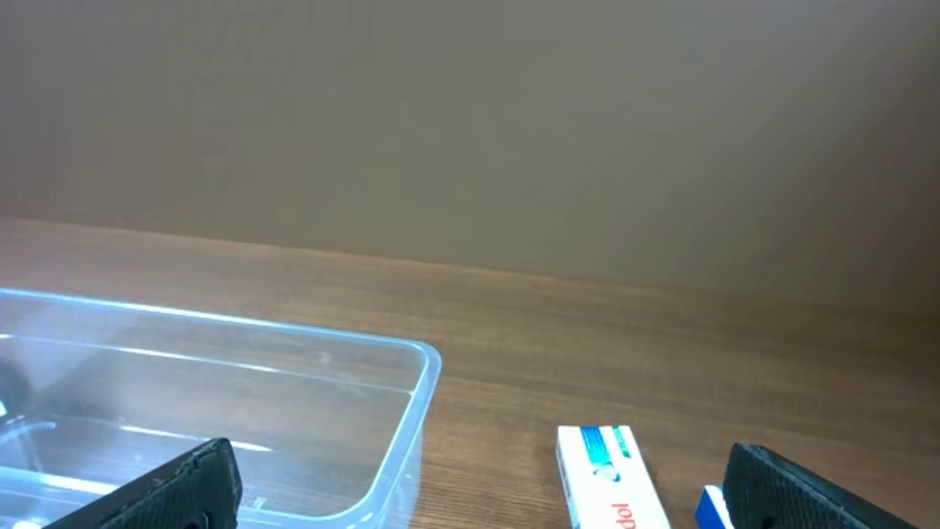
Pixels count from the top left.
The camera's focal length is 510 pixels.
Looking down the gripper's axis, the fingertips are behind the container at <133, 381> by 20 cm.
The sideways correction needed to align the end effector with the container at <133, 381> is 24 cm left.
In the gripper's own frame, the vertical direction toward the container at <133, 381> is down.
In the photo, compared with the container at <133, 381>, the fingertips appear lower.
